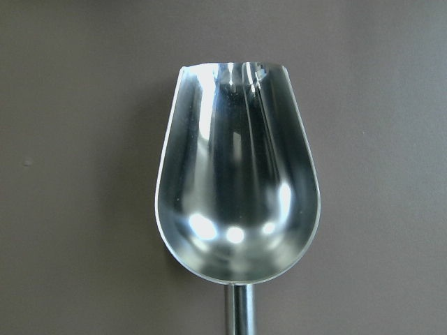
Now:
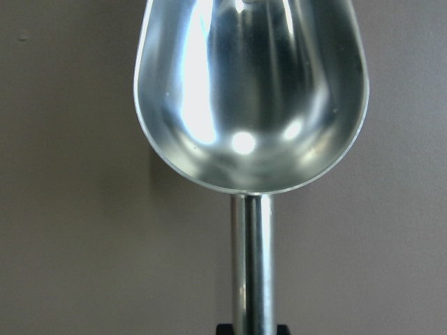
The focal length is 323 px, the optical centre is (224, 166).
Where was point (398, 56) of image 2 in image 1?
[339, 154]
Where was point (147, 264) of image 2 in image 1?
out of view
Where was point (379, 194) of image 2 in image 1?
[337, 270]
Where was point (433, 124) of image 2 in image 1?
[375, 207]
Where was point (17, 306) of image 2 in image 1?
out of view
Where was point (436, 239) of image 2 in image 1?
[391, 306]
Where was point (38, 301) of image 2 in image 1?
out of view
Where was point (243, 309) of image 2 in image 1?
out of view
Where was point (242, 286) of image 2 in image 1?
out of view
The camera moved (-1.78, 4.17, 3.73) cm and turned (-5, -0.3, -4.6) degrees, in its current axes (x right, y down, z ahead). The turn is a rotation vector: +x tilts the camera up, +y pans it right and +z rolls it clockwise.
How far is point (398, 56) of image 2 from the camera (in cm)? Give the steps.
Match in image 1: (339, 154)
Lens distortion: small
Without the rotation = (339, 154) rotated by (5, 0.3, 4.6) degrees = (343, 135)
Disparity in y = 135 - 56 = 79 px
Pixels from centre = 135 - 166 = -31 px
Depth = (focal length * move down - pixels from centre * move ahead) / disparity = (323 * 4.17 - (-31) * 3.73) / 79 = (1346.91 - (-115.63)) / 79 = 1462.54 / 79 = 18.5 cm
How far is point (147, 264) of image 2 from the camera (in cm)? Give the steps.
Match in image 1: out of view, so can't triangulate
Depth ~ 19.3 cm
